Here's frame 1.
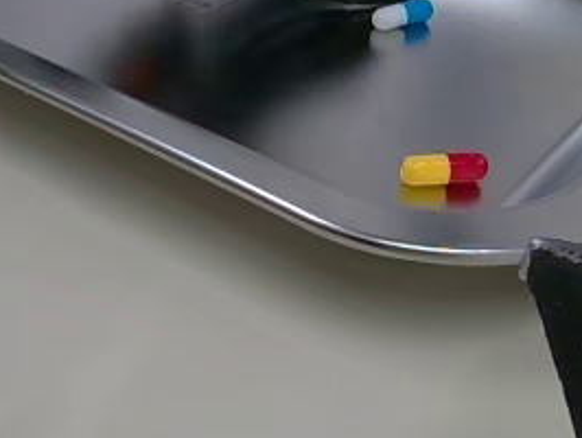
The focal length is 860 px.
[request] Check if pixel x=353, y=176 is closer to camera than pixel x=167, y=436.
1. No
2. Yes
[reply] 1
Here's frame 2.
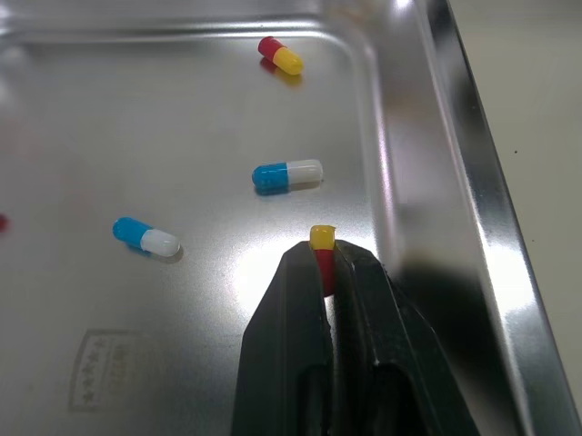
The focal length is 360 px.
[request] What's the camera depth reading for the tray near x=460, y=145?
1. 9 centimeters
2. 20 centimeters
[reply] 1
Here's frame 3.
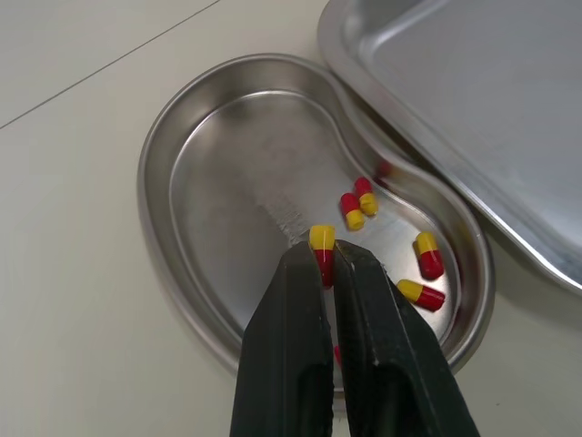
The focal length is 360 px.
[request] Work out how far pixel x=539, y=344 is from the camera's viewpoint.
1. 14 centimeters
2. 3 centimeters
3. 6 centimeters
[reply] 1
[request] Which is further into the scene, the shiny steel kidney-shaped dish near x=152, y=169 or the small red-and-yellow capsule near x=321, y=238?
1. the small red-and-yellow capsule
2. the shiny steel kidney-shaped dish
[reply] 2
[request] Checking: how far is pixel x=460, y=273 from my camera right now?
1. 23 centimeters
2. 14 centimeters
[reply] 2
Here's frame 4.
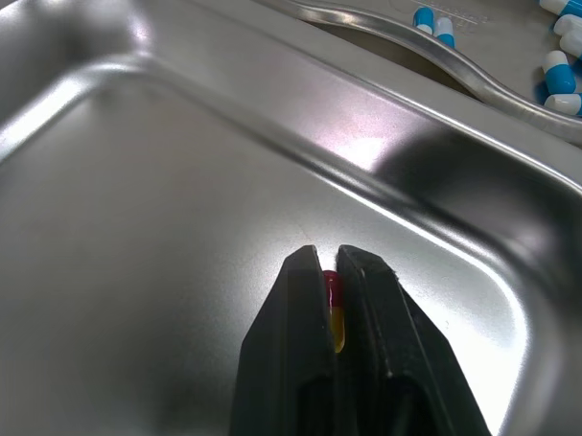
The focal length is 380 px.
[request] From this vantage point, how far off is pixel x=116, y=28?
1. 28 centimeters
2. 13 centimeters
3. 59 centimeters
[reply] 2
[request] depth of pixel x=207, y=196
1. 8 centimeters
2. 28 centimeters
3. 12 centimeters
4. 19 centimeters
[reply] 3
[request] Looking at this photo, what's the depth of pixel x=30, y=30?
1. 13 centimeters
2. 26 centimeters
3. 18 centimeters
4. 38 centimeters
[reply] 1
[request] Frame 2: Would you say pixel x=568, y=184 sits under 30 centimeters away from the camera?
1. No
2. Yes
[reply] 2
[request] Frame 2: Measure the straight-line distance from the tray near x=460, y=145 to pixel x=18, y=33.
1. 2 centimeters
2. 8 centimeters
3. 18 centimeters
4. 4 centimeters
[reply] 3
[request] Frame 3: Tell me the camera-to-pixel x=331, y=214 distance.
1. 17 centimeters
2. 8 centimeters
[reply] 1
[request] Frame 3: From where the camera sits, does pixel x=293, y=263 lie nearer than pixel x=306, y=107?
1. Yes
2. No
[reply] 1
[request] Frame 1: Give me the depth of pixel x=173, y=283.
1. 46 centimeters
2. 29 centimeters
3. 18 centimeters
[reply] 3
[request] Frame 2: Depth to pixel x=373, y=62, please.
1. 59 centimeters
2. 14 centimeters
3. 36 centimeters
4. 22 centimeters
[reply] 2
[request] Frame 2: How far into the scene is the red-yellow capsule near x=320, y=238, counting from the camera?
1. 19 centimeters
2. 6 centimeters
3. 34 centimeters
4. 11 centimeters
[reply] 4
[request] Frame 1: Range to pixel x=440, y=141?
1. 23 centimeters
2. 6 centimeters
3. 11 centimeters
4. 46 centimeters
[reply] 1
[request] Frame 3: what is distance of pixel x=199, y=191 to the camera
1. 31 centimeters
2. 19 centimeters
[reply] 2
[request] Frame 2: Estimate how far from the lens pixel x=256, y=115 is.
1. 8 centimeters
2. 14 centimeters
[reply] 2
